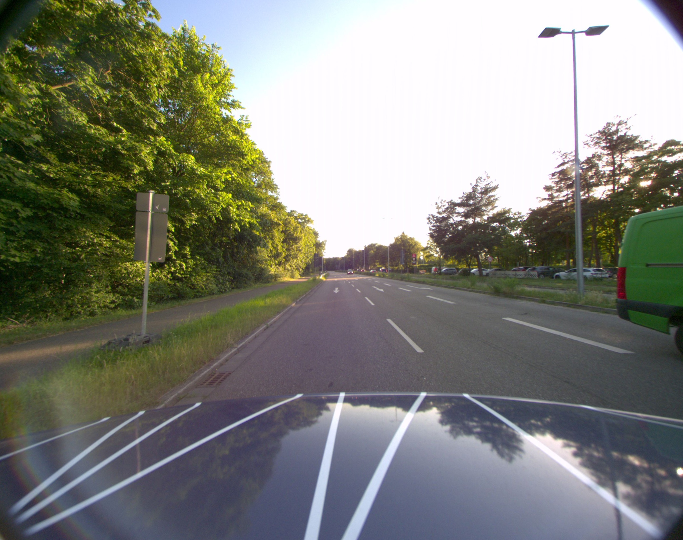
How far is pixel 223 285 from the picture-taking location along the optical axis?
1572cm

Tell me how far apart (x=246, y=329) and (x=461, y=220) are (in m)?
36.8

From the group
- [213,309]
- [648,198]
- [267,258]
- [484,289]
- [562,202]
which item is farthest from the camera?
[562,202]

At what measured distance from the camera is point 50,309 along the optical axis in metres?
6.70

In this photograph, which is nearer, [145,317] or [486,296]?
[145,317]

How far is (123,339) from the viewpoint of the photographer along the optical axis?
5731 millimetres

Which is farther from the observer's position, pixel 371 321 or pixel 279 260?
pixel 279 260

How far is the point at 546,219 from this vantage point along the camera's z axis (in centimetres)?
4404

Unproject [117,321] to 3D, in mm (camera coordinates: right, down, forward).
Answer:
(-6816, 1474, 7242)

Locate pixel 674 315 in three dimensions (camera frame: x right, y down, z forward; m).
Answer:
(4.91, 0.64, 3.55)

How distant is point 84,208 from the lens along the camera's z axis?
25.2 ft

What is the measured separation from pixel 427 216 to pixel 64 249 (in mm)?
37321

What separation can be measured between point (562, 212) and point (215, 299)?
4979cm

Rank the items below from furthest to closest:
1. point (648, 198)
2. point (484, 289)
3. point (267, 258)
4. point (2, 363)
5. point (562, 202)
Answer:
point (562, 202) > point (648, 198) > point (267, 258) > point (484, 289) > point (2, 363)

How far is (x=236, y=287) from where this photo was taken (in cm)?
1815

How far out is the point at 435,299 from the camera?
1231 centimetres

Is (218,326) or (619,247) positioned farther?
(218,326)

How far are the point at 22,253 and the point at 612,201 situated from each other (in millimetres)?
49193

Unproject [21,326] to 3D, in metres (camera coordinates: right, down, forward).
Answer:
(-8.27, 1.39, 6.17)

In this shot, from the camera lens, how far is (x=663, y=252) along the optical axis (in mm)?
3728

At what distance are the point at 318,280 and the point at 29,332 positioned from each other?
24.6 m

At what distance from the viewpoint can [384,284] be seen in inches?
961

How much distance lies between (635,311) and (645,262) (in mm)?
819
